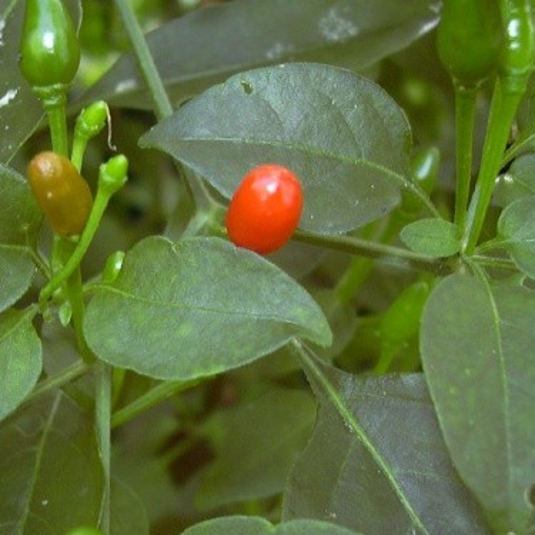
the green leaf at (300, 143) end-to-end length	3cm
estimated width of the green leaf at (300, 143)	2cm
